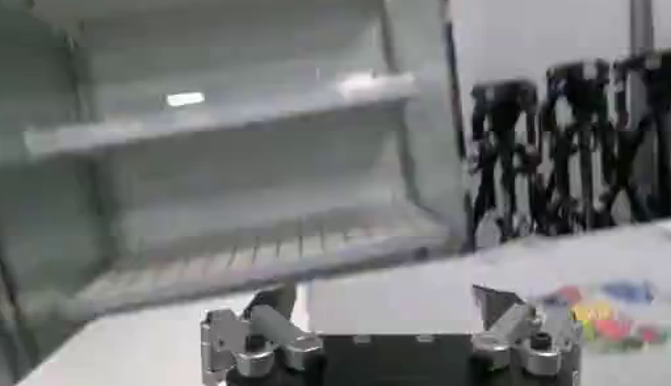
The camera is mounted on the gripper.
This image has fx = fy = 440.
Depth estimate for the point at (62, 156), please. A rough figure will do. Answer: 1.1 m
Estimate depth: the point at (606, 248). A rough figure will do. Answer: 0.6 m
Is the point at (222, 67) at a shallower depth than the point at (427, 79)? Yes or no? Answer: no
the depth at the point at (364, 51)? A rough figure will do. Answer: 1.4 m
